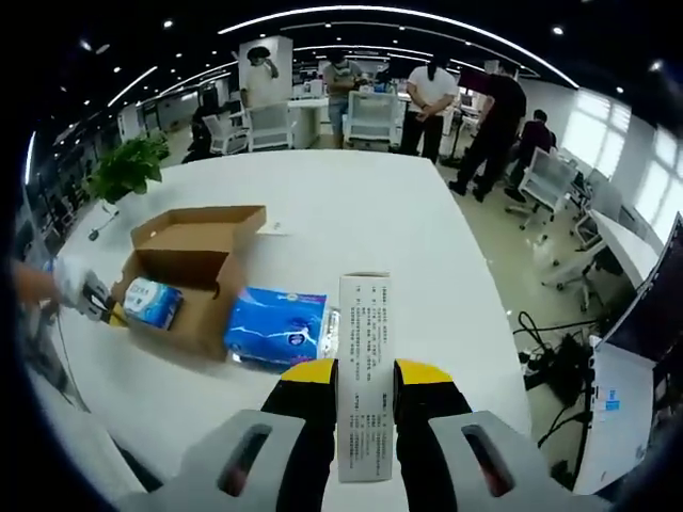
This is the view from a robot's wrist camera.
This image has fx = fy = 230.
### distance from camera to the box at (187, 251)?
0.31 m.

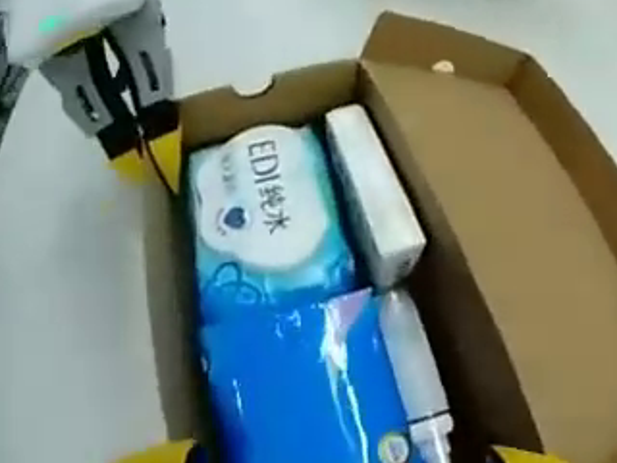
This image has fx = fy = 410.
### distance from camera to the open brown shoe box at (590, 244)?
0.23 m.

